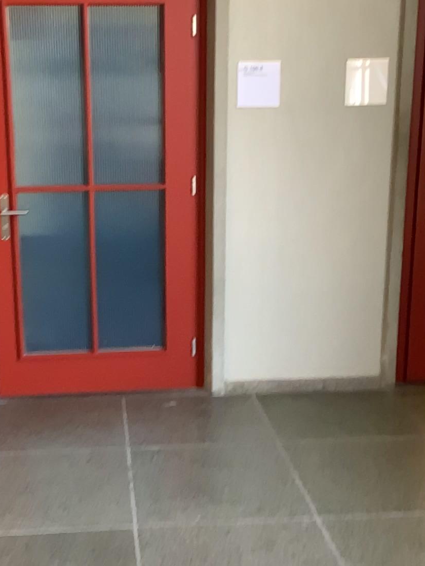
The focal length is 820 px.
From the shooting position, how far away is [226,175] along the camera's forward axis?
4099 mm

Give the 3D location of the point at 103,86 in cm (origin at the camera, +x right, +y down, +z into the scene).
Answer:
(-54, -97, 401)

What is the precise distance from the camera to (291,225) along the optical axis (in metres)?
4.23

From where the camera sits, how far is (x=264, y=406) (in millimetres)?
4231

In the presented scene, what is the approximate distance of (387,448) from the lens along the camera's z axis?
3737 millimetres

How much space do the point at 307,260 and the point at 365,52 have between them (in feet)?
3.52

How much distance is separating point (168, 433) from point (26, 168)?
4.88 feet

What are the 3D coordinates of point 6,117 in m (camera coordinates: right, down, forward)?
(-1.01, -0.81, 3.96)

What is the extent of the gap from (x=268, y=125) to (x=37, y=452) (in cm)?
193

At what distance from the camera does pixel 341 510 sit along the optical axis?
3171mm

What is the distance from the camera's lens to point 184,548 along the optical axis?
288 cm

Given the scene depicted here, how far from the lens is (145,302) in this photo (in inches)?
169

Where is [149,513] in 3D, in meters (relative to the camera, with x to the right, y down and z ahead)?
(-0.24, 0.88, 3.11)

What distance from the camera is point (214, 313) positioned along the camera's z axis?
426 cm

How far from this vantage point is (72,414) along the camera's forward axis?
13.4 feet
